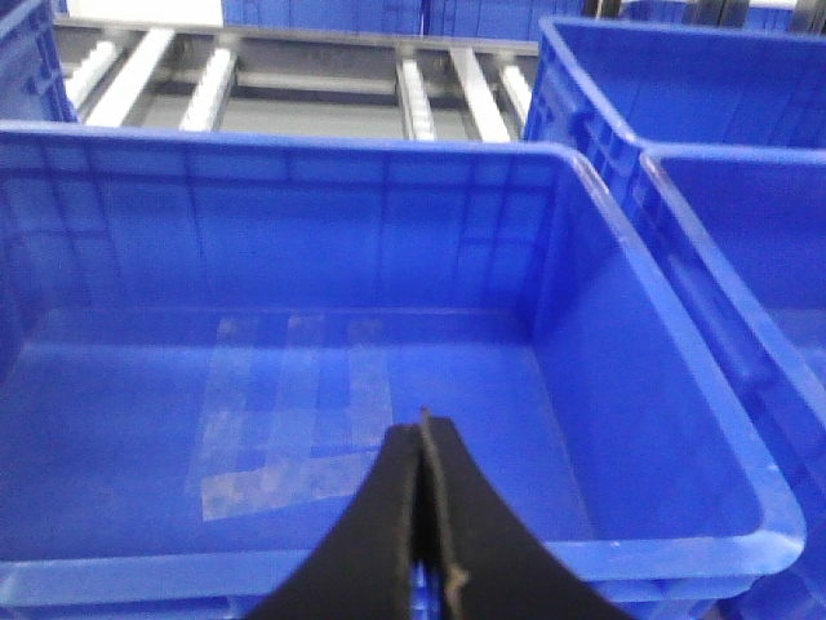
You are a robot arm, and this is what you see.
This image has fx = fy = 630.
Camera view: the deep blue ribbed plastic crate at column 227, row 304 left or right of the gripper?
[a] right [b] left
b
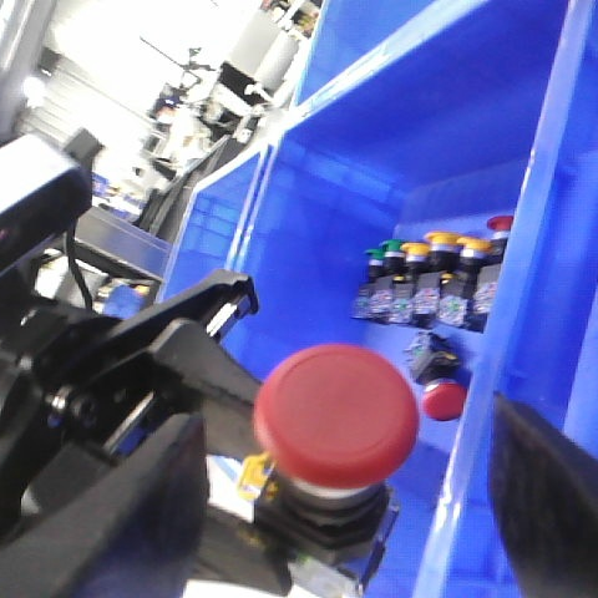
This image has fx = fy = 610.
Camera view: the deep blue ribbed plastic crate at column 586, row 118 left or right of the gripper?
[a] right [b] left
a
